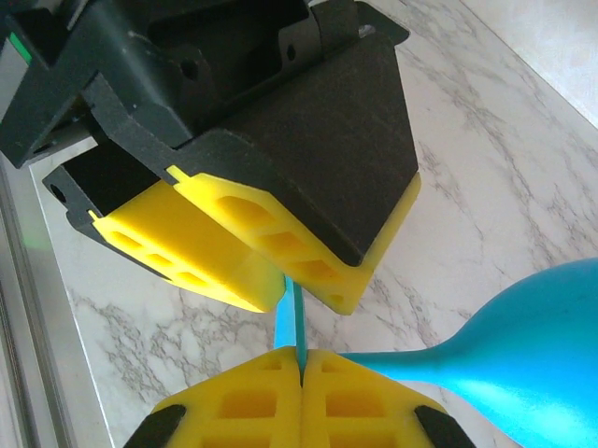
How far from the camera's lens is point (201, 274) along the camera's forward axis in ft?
0.345

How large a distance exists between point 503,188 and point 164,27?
0.445m

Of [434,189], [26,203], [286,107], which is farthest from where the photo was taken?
[434,189]

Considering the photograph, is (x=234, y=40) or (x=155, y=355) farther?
(x=155, y=355)

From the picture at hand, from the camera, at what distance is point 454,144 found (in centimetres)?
43.8

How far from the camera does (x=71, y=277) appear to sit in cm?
25.0

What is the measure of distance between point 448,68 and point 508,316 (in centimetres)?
51.1

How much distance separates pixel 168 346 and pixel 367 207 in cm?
21.6

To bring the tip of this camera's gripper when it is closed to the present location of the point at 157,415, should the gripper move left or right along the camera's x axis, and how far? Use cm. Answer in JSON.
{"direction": "left", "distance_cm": 2.5}

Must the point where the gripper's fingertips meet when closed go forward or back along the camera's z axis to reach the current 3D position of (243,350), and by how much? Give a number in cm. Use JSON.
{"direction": "forward", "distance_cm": 16.1}

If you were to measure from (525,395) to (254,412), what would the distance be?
0.083 metres

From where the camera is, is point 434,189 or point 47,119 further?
point 434,189

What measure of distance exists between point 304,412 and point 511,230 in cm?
39.5

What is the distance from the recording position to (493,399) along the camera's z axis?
0.361ft

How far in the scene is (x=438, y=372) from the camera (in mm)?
115

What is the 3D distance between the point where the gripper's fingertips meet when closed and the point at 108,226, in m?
0.063

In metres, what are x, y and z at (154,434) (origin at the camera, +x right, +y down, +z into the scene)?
(-0.023, 0.032, 0.057)

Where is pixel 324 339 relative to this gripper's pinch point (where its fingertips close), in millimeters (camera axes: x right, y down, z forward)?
(19, 48, 180)

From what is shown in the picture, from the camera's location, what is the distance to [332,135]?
6.6 cm

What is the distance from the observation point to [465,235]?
365 millimetres

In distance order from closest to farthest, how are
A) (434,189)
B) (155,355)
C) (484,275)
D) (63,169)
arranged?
(63,169) < (155,355) < (484,275) < (434,189)

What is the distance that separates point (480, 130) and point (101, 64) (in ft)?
1.642

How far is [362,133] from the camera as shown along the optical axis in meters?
0.073

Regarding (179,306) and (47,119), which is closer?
(47,119)

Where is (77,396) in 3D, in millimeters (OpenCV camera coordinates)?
(-135, 103, 222)

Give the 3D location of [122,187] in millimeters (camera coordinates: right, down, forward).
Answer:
(-47, -11, 98)

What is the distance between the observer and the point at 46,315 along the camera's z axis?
239mm
